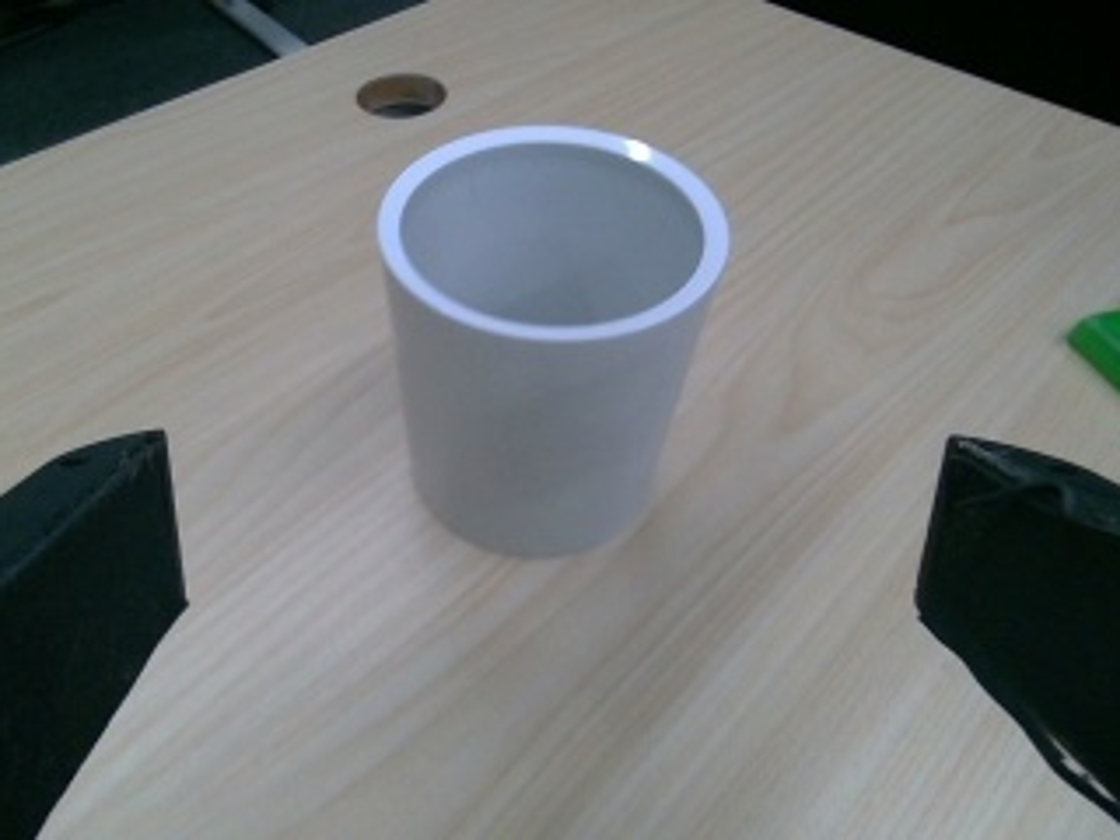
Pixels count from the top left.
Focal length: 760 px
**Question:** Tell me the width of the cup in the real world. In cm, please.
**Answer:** 7.3 cm.

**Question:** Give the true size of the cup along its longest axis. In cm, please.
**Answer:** 12.4 cm.

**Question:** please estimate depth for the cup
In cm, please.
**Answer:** 17.0 cm.

